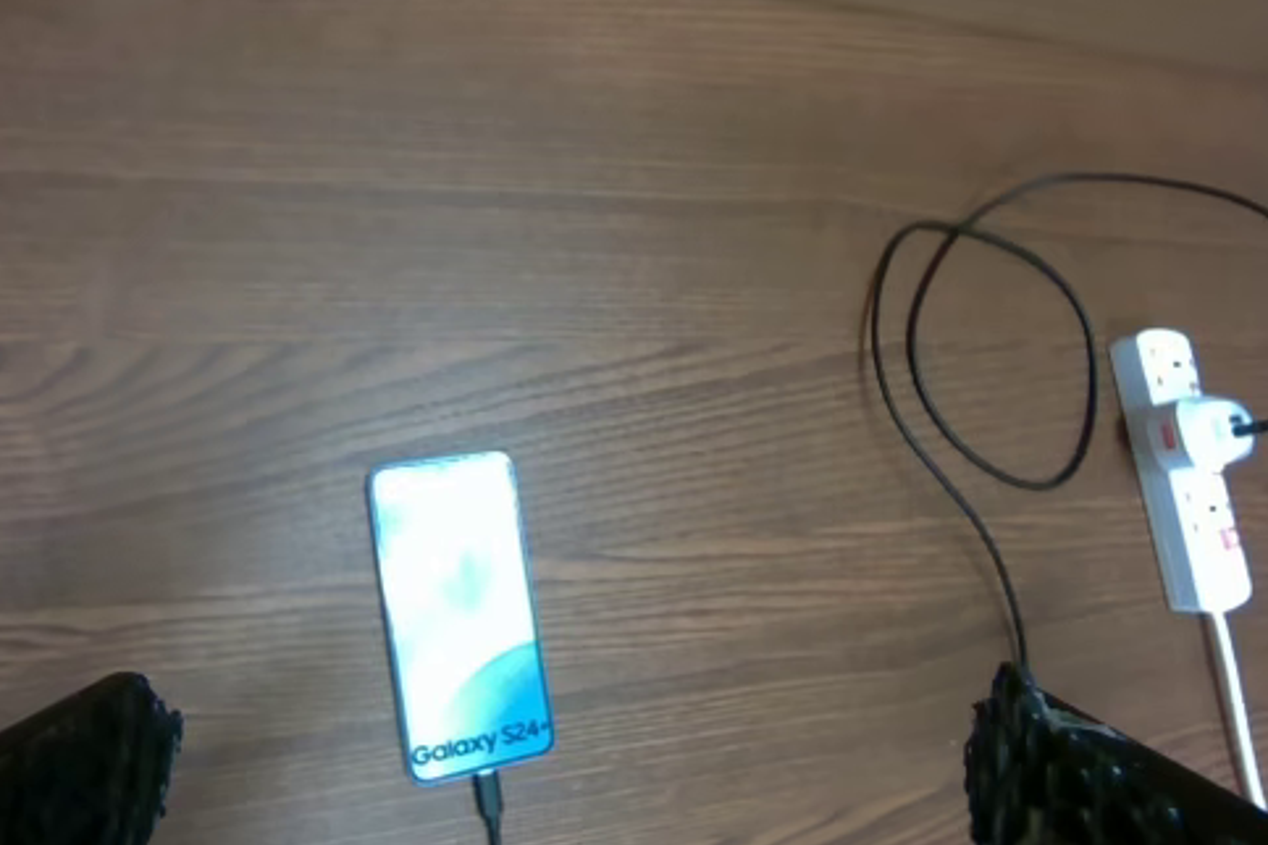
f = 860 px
Q: What's your best estimate of how long the phone is? A rough figure will do. Write numbers in words.
A: Six inches
